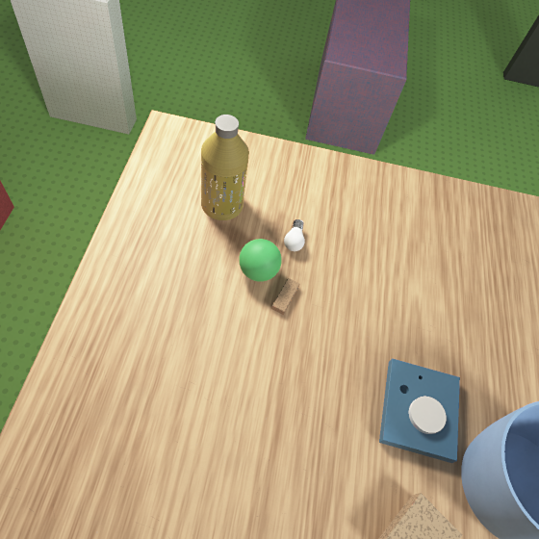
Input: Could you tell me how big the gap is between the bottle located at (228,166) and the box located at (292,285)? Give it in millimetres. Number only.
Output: 135
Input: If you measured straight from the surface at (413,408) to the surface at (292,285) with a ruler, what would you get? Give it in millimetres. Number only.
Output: 227
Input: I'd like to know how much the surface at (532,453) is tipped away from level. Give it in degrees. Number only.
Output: 0
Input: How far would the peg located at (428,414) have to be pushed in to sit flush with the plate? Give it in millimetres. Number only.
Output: 7
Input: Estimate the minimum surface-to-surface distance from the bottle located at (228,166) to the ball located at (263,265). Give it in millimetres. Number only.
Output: 70
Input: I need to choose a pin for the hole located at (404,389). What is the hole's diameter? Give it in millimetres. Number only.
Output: 12
